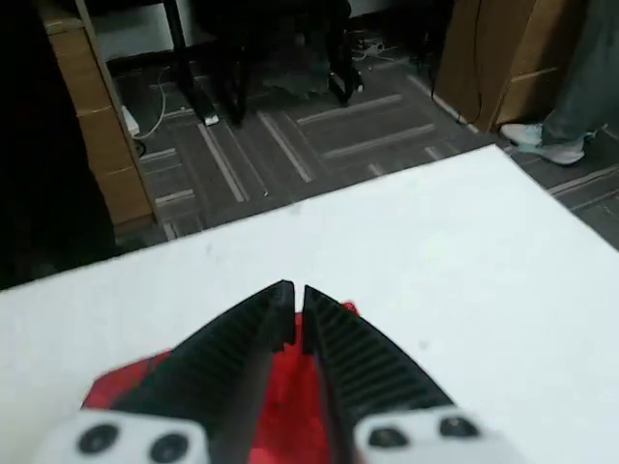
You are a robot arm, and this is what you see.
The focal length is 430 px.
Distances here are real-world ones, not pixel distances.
Q: distance between the spot at (x=564, y=265) and the spot at (x=213, y=356)? No need to be exact.

12 inches.

So how far is the spot at (x=443, y=248) from the spot at (x=188, y=254)? No need to be exact.

8 inches.

Looking at this photo, what's the depth of the spot at (x=213, y=356)? No need to be exact.

4 inches.

Tell me the distance from the camera to the spot at (x=443, y=248). No need to be exact.

14 inches.

How far off is the spot at (x=188, y=254) from whoever took this picture? No need to be exact.

13 inches.

Distance of the spot at (x=268, y=275) relative to the spot at (x=84, y=117)? No need to be exact.

37 inches.

For this photo, is the spot at (x=80, y=251) or the spot at (x=268, y=275) closer to the camera?

The spot at (x=268, y=275).

